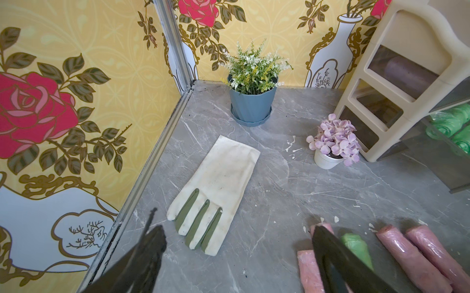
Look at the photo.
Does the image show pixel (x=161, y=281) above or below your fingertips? below
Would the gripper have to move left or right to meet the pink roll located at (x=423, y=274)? right
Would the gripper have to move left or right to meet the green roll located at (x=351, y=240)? right
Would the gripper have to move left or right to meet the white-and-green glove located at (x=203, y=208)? left
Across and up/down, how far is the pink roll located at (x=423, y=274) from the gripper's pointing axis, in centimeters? right by 30.0 and down by 20.9
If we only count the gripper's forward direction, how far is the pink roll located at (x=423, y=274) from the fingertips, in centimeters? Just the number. 8.3
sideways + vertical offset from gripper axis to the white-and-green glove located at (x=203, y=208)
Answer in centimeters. left by 7.3 and down by 19.6
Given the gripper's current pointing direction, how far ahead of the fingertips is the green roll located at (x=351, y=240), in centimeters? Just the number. 12.4
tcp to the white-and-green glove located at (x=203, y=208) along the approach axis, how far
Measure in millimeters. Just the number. 198
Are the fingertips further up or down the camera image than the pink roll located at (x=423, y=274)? up
